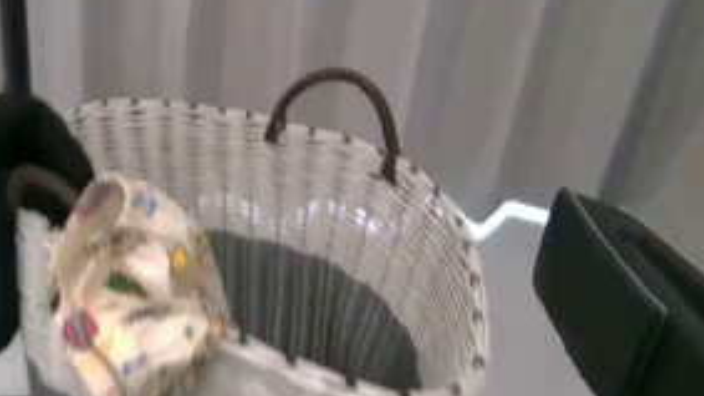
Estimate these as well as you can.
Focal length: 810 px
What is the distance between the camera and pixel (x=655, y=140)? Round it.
Measured from the camera, pixel (x=655, y=140) is 161 cm away.

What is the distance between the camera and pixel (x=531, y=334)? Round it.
Measured from the camera, pixel (x=531, y=334) is 141 cm away.

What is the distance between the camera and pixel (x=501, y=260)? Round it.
Measured from the camera, pixel (x=501, y=260) is 160 cm away.

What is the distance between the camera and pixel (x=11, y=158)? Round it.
Measured from the camera, pixel (x=11, y=158) is 61 cm away.

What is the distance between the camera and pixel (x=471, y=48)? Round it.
Measured from the camera, pixel (x=471, y=48) is 149 cm away.

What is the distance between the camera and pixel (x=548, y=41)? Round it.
Measured from the camera, pixel (x=548, y=41) is 151 cm away.

